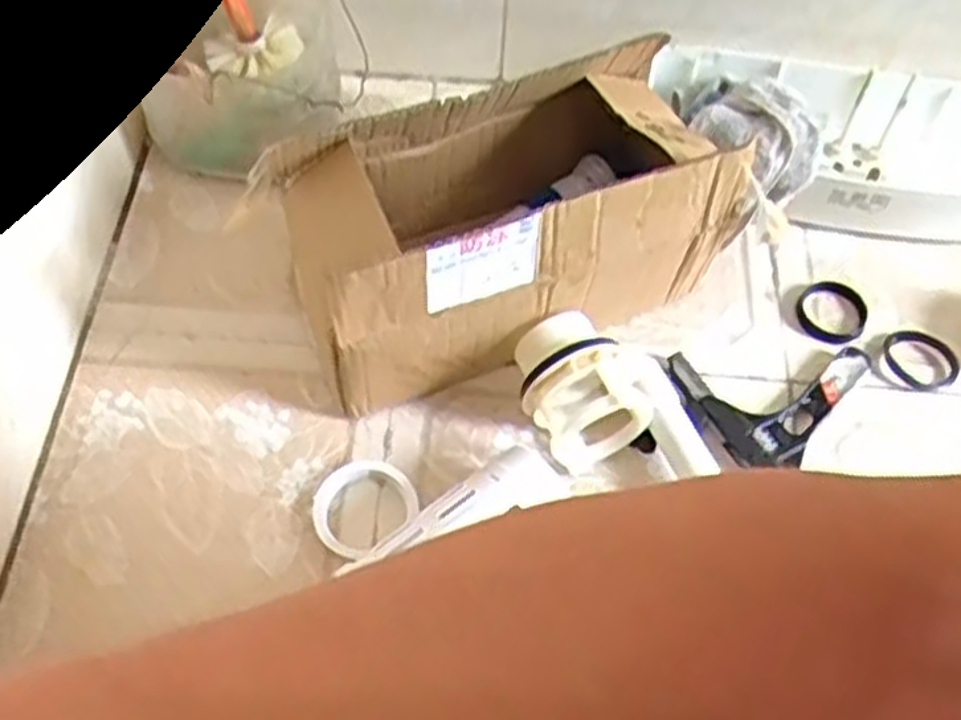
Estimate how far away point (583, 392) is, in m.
0.66
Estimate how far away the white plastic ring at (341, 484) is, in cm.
68.1
